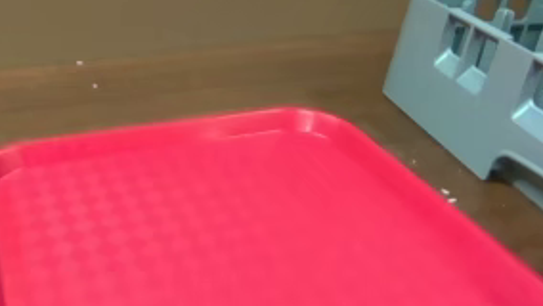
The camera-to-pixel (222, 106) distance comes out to 546 mm.
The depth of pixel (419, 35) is 547 mm.
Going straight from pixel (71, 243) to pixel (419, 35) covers 340 mm.
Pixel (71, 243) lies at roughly 362 mm from the camera.
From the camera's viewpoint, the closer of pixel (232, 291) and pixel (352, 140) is pixel (232, 291).
